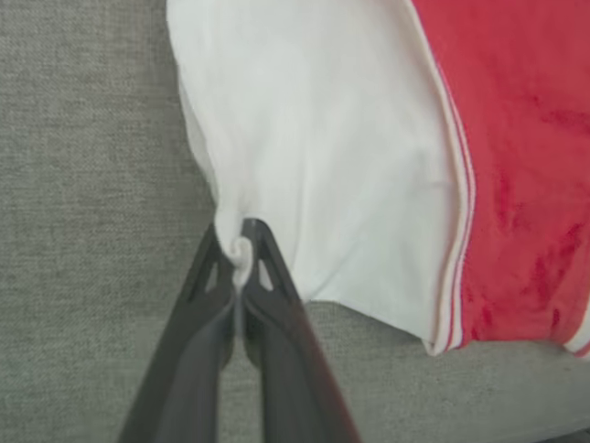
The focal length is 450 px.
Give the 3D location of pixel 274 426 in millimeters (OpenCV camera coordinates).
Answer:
(-3, 29, 64)

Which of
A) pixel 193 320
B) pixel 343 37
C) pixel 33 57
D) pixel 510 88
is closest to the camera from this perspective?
pixel 193 320

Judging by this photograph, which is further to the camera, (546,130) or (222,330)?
(546,130)

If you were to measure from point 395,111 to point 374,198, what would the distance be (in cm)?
3.0

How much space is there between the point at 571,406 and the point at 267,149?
173 mm

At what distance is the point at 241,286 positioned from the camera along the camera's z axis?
0.085 m

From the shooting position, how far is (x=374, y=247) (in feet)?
0.515

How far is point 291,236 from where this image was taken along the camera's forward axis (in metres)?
0.138

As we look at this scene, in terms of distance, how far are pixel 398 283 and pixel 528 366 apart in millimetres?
75

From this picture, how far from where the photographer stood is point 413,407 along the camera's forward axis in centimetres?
17.5

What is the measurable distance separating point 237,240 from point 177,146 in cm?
5.3

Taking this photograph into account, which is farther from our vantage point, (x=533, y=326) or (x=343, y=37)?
(x=533, y=326)

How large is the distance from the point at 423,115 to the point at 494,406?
11.8 centimetres

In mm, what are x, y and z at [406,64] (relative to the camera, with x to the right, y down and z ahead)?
(38, -54, 158)

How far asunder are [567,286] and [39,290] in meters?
0.186

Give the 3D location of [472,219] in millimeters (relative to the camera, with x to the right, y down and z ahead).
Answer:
(62, -1, 170)

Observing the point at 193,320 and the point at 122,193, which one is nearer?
the point at 193,320

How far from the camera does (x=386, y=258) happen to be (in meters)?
0.159

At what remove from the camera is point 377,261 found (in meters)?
0.158

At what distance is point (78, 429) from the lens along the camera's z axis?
12.8 cm

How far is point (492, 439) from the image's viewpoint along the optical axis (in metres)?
0.192

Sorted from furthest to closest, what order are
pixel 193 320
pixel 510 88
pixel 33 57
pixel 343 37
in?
pixel 510 88, pixel 343 37, pixel 33 57, pixel 193 320

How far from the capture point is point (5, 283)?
11.7cm
